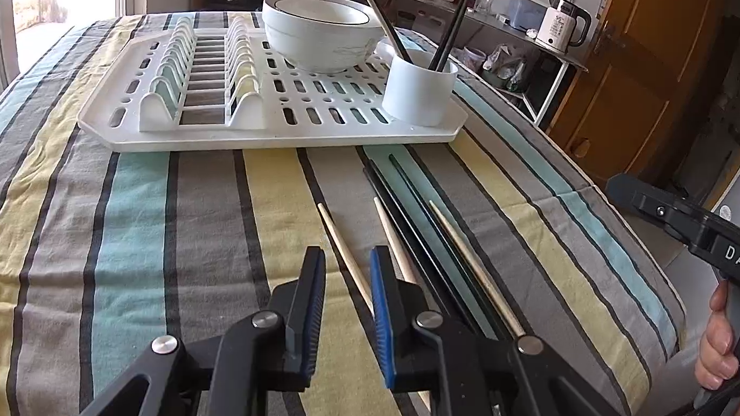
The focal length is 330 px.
Q1. If the white cup is dragged toward the kettle, which side of the white cup trails, right or left?
A1. left

Q2. Is this statement true or false: the kettle is smaller than the white cup in real life?
A2. false

Q3. Quick one: tapping the white cup to move it nearer the kettle. left or right side, as seen in the image?
A3. left

Q4. If the white drying rack @ (197, 108) were pushed directly away from the centre of the photo, which way would it move in the image, right or left?
A4. left

Q5. Which side of the frame, right or left, holds the white drying rack @ (197, 108)?
A5. left

Q6. Comparing the kettle with the white cup, is it an error to call the kettle the smaller one?
A6. yes

